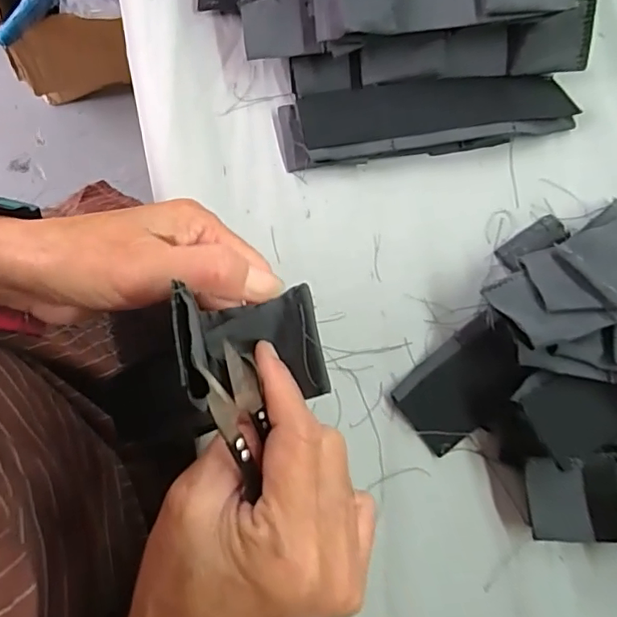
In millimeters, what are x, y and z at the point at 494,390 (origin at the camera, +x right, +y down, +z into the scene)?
(105, 44, 345)

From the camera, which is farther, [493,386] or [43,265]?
[493,386]

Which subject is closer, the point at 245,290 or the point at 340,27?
the point at 245,290

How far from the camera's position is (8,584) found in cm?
20.4

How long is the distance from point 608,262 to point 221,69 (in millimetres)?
262

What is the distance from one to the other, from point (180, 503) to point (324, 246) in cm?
19.2

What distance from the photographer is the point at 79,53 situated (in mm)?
864

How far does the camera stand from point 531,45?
1.158 feet

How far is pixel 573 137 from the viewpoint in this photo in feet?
1.276

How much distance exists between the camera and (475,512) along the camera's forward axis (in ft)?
1.133

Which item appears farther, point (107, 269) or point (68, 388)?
point (68, 388)

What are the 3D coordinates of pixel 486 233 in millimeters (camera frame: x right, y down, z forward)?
(113, -52, 370)

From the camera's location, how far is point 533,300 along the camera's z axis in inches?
12.74

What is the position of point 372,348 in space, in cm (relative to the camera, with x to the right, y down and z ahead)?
(3.7, 2.2, 34.8)

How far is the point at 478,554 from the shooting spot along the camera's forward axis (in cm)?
34.5

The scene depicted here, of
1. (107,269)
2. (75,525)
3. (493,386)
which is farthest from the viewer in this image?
(493,386)

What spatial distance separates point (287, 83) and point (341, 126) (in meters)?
0.053

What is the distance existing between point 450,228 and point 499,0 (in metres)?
0.141

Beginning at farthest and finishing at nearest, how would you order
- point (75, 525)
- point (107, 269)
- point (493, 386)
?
1. point (493, 386)
2. point (75, 525)
3. point (107, 269)

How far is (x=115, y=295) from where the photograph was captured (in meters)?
0.207

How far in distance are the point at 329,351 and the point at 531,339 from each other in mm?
109

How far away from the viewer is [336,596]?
7.84 inches

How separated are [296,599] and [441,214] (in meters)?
0.254
